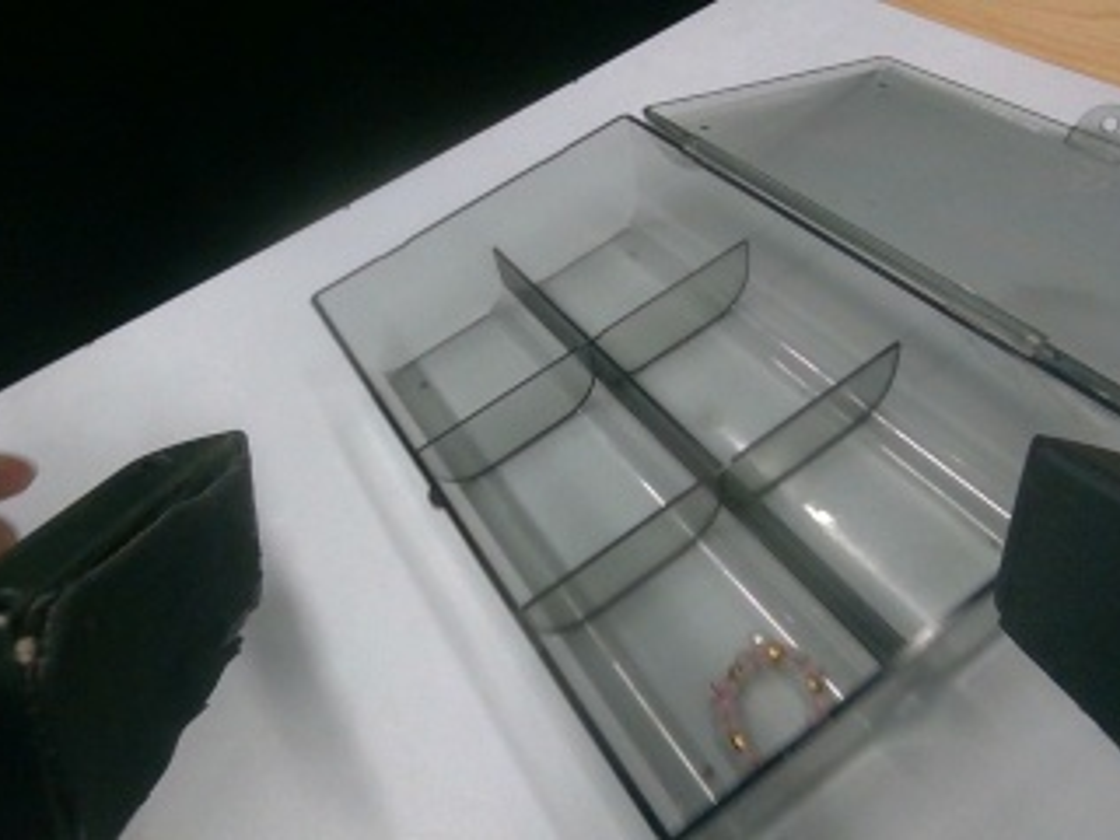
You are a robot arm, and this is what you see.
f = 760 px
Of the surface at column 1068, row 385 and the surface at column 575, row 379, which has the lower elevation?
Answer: the surface at column 575, row 379
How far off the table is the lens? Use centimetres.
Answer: about 18.6 cm
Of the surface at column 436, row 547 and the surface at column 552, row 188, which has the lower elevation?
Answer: the surface at column 436, row 547
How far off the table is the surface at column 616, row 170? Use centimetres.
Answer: about 2.8 cm
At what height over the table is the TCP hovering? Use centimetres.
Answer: about 9.4 cm
